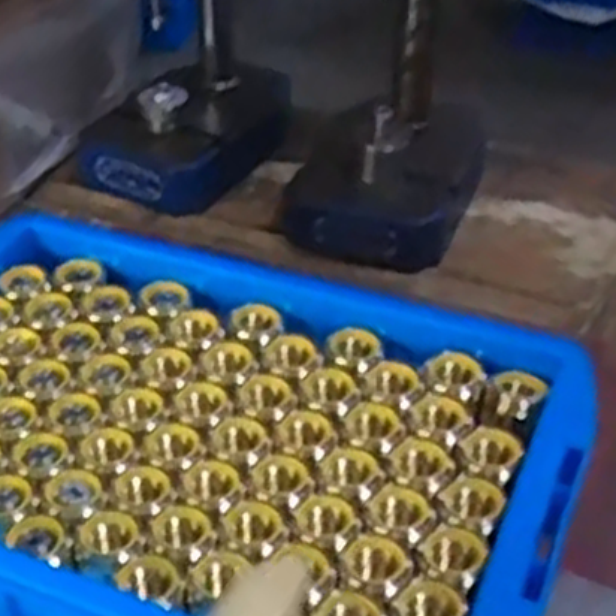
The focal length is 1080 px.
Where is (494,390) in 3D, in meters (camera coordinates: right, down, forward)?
(0.092, 0.042, 0.544)

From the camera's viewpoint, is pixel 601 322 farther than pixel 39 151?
No

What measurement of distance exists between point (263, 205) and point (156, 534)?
1.450 ft

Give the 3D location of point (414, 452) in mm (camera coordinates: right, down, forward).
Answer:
(49, 67, 506)

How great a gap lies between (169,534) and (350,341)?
154 mm

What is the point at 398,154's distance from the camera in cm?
81.1

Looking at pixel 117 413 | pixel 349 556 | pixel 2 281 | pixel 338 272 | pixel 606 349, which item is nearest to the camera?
pixel 349 556

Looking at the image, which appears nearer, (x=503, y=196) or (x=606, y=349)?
(x=606, y=349)

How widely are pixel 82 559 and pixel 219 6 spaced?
1.813 feet

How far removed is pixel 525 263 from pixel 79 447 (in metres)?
0.417

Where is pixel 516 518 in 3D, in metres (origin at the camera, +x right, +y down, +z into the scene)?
(0.090, 0.092, 0.477)

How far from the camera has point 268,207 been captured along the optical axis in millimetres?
865

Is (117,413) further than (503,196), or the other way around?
(503,196)

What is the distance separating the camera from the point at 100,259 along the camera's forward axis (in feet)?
2.064

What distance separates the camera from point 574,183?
2.962 feet

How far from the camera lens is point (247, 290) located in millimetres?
596

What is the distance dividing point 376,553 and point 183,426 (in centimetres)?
11.6

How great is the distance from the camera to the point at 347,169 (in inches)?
31.99

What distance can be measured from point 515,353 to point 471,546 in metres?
0.123

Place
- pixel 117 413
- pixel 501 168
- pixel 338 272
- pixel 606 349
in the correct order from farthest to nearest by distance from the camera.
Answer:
pixel 501 168
pixel 338 272
pixel 606 349
pixel 117 413

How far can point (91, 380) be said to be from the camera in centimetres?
54.7

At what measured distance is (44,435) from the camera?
0.512 meters

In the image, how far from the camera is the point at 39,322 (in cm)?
57.8
